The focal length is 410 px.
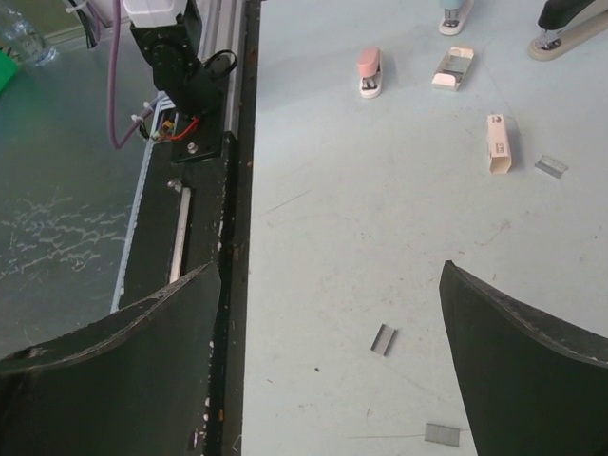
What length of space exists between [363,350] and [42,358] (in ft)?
1.057

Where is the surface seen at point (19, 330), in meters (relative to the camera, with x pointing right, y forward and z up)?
(-0.328, 0.494, -0.118)

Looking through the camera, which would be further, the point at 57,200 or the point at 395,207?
the point at 57,200

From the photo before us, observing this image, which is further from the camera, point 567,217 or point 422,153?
point 422,153

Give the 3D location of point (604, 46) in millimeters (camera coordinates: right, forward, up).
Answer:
(351, 449, 212)

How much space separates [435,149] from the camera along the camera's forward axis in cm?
44.8

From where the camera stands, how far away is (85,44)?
803mm

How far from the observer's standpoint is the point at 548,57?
0.461 meters

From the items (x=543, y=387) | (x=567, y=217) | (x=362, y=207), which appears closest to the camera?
(x=543, y=387)

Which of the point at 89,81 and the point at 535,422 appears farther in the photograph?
the point at 89,81

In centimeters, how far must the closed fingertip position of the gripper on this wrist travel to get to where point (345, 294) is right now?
25.5

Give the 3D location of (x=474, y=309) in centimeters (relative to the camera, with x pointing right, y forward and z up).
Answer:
(4.7, 11.0, -2.3)

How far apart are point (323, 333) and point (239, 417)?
0.348 feet

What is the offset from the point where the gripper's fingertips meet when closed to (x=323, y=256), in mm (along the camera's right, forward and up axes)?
(12, 277, -12)

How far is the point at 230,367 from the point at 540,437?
0.360m

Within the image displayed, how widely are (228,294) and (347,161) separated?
201 mm

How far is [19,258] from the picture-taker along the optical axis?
0.555m

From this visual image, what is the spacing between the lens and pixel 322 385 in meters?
0.363

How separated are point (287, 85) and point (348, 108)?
109mm

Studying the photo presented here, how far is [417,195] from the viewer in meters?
0.427

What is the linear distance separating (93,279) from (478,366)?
0.489m

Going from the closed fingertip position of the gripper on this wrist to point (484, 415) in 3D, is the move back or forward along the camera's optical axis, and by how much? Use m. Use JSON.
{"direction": "back", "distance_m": 0.046}

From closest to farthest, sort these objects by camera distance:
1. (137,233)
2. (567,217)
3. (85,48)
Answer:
(567,217) → (137,233) → (85,48)

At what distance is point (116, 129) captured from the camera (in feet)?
2.082

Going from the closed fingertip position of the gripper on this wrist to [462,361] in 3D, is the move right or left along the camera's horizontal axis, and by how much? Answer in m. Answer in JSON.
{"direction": "right", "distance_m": 0.039}

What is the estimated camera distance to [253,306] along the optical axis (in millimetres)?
422

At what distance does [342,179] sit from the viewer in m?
0.467
